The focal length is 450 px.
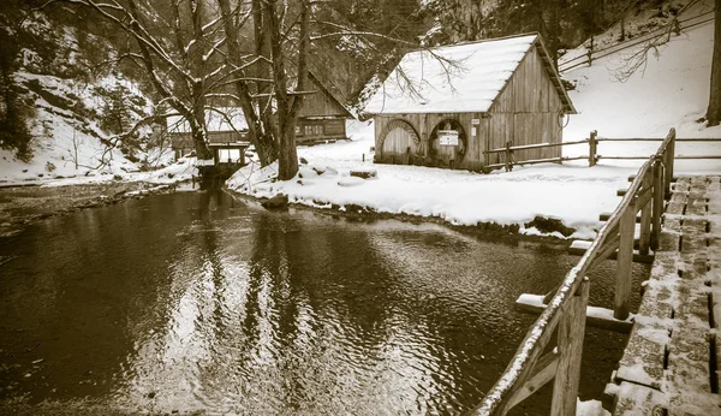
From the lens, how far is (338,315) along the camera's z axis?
26.7ft

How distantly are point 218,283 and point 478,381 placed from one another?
6.17 meters

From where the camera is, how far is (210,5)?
21.9 m

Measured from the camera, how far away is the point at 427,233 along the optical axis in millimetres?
13438

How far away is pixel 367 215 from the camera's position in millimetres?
16094

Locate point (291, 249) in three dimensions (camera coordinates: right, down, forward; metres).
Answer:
(-1.91, 1.15, 12.34)

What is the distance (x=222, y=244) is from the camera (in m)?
12.9

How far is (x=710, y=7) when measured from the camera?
3397cm

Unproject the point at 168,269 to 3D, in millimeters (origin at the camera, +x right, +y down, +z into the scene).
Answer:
(-4661, 1505, 10828)

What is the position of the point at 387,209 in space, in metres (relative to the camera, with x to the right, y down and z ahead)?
(0.97, 0.06, 15.98)

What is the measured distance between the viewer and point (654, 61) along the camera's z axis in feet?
106

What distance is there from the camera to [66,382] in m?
6.26

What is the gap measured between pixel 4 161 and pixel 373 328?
1268 inches

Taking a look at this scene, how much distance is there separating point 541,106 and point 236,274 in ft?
58.9

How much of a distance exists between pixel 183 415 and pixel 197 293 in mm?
4069

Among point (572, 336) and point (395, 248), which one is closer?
point (572, 336)

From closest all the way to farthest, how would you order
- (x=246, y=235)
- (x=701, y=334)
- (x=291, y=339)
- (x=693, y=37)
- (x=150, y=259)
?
(x=701, y=334) → (x=291, y=339) → (x=150, y=259) → (x=246, y=235) → (x=693, y=37)

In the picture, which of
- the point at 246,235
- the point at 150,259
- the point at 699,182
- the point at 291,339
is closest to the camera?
the point at 291,339

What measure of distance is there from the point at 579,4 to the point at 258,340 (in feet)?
129

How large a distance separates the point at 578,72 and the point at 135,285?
3617 cm

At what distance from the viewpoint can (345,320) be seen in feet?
26.1

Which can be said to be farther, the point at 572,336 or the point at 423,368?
the point at 423,368
